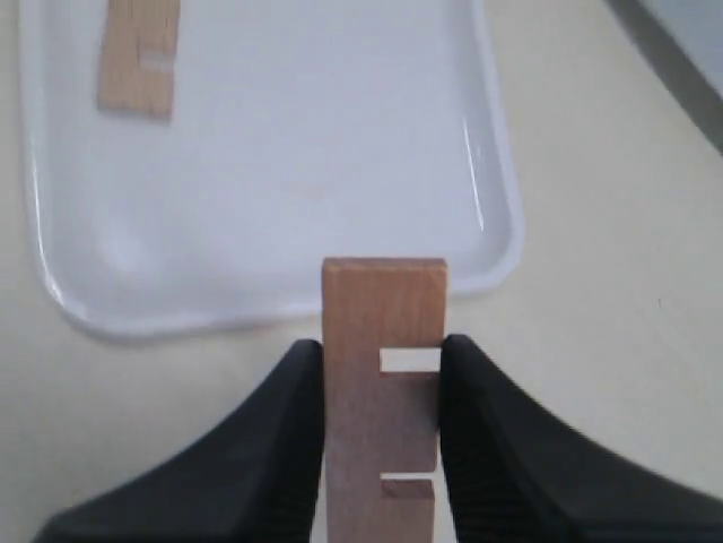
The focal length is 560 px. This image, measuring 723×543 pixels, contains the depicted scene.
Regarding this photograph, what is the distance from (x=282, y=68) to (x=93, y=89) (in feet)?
0.249

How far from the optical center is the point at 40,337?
0.623 ft

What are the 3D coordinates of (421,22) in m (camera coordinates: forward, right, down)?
(0.275, 0.030, -0.111)

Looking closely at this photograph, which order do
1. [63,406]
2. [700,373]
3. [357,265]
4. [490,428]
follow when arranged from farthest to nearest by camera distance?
[700,373] → [63,406] → [357,265] → [490,428]

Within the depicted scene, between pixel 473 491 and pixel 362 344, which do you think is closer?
pixel 473 491

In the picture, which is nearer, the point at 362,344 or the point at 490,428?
the point at 490,428

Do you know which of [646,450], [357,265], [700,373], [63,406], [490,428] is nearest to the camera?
[490,428]

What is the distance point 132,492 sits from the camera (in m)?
0.063

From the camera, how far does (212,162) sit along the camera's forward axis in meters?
0.223

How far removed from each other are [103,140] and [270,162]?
0.063 meters

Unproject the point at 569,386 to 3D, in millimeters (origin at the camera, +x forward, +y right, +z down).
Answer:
(258, 97, 63)

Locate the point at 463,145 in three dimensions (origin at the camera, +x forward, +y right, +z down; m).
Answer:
(0.268, 0.050, -0.050)

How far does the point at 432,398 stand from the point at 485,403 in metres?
0.033

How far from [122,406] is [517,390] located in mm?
152

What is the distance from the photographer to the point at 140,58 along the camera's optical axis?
0.219 meters

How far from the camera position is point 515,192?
0.867 ft

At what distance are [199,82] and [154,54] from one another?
0.75 inches

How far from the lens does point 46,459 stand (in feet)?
0.598

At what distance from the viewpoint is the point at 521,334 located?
257mm

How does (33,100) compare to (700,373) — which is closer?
(33,100)

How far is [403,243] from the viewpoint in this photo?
24.5cm

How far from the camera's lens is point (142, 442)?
19.3 cm

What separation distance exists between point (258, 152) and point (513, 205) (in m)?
0.120
